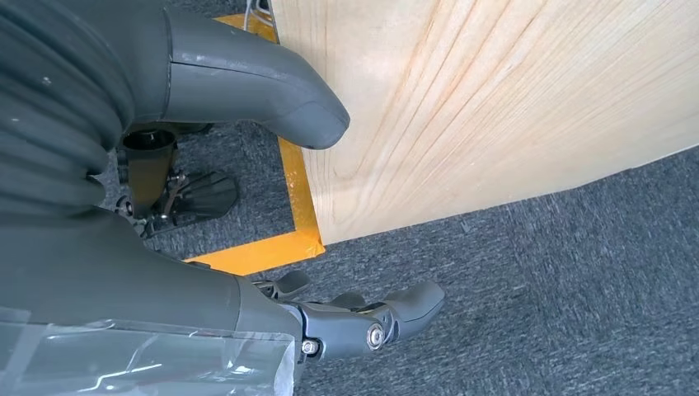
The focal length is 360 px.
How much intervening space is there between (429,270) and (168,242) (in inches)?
22.38

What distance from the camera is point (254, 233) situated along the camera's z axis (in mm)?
771

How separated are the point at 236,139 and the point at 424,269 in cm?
51.6

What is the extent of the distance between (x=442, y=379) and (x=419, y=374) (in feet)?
0.164

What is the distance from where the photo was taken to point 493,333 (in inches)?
30.21

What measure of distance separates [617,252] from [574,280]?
0.441 ft

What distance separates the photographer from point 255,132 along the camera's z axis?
0.822 m

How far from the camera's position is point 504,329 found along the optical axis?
0.771 meters

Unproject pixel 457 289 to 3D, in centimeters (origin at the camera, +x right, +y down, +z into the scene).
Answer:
(24.0, 19.3, 78.3)

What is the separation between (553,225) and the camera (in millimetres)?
834

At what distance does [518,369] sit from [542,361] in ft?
0.187

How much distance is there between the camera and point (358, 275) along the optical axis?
0.773m

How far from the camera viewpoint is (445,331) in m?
0.762

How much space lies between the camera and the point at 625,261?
0.827 meters

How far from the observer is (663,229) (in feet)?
2.802

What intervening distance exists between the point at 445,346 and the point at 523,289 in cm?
22.0

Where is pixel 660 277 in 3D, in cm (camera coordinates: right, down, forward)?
(73.3, 17.6, 82.5)

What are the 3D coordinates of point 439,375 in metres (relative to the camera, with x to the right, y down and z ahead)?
(0.192, 0.363, 0.741)
